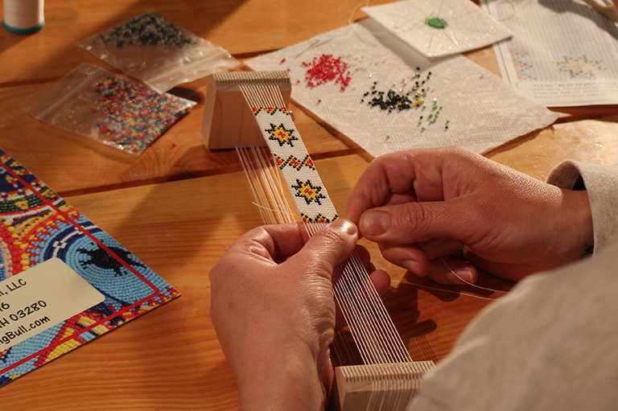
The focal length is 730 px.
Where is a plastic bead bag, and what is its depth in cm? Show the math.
Position in the image: (107, 108)
Edges: (30, 98), (178, 117)
Apparent size = √((178 - 30)² + (117 - 98)²) = 149 px
Real size ≈ 9.5 cm
Distance from the camera = focal length × real size / apparent size = 730 × 9.5 / 149 = 46.5 cm
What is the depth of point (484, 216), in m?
0.37
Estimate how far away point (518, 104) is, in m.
0.51
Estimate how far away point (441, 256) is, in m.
0.39
